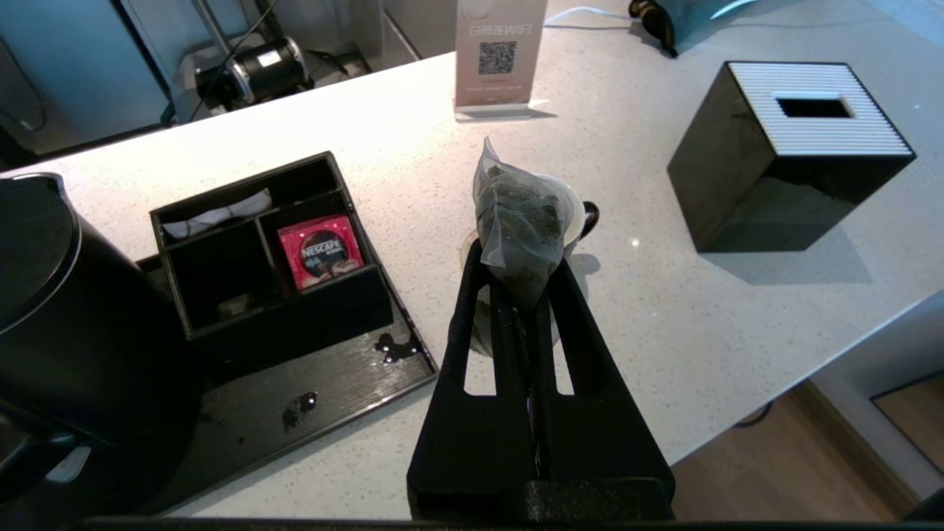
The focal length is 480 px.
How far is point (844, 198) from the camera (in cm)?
46.4
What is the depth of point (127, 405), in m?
0.366
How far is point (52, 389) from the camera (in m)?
0.313
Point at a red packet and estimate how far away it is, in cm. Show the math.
Position in the image: (319, 242)
Edges: (288, 260), (355, 237)
Span in the image = √((355 - 288)² + (260 - 237)²) = 71 px
True span ≈ 6.5 cm
Depth = focal length · true span / span in the image = 480 · 6.5 / 71 = 43.9 cm
